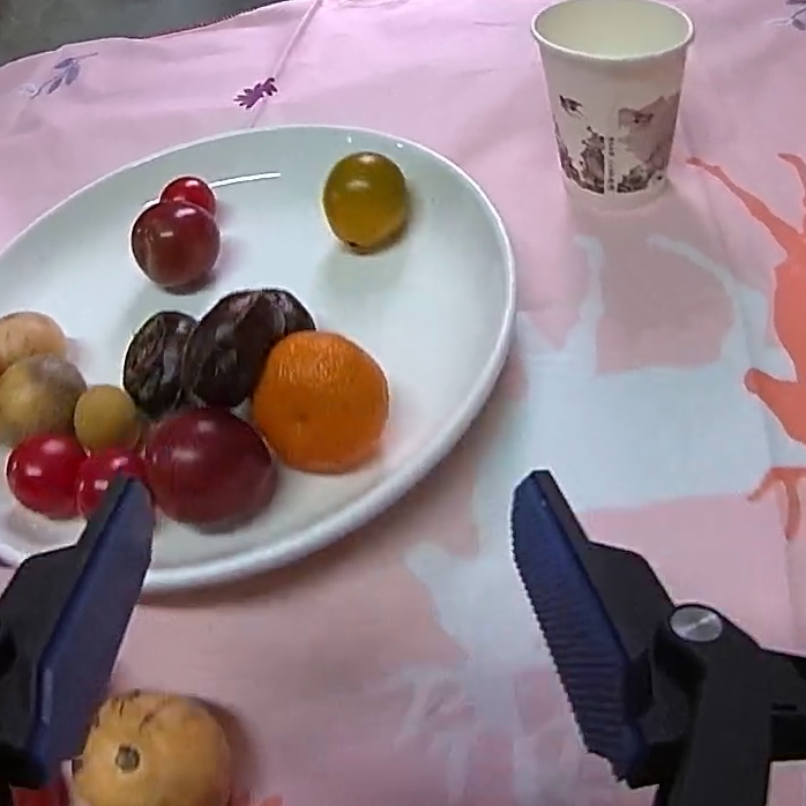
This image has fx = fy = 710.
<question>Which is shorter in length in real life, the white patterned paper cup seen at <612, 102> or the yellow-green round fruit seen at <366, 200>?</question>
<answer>yellow-green round fruit</answer>
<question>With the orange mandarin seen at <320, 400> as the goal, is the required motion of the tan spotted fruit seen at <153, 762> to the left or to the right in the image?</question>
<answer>right</answer>
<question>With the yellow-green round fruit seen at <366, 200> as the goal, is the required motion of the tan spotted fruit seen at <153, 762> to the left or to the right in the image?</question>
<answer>right</answer>
